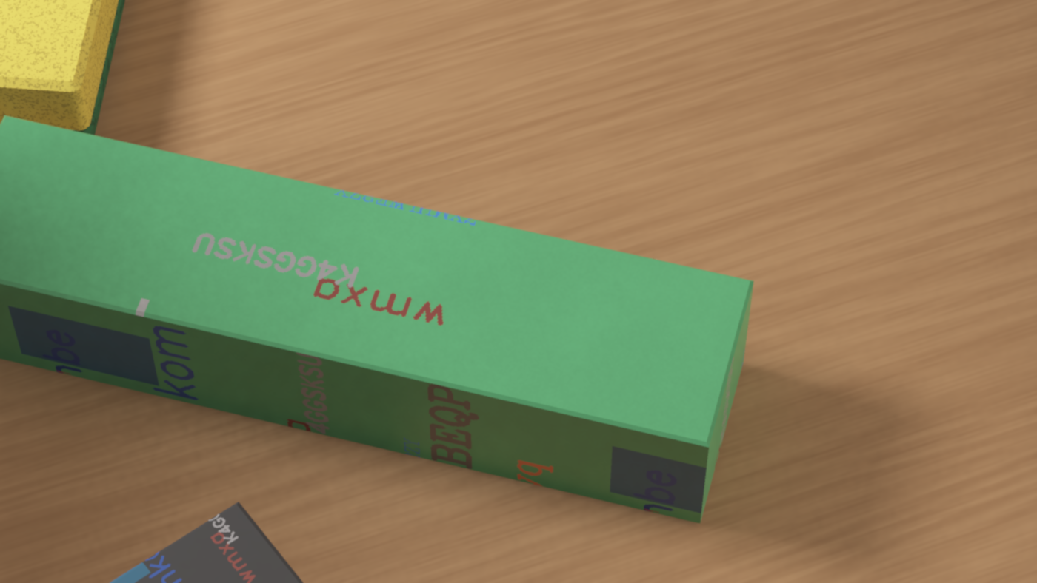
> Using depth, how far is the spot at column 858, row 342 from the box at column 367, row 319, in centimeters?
13.0 cm or so.
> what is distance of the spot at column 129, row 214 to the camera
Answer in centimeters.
65.9 cm.
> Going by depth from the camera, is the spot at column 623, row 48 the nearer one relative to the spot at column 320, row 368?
no
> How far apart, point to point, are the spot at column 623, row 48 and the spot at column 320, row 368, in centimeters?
The distance is about 15.0 cm.
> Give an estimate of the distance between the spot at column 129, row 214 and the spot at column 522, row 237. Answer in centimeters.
About 9.7 cm apart.
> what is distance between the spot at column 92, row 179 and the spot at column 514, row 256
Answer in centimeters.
Roughly 10.8 cm in a straight line.
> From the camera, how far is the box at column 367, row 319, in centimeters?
Somewhere near 64.1 cm.
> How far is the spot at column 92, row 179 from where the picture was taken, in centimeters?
Estimated at 66.5 cm.
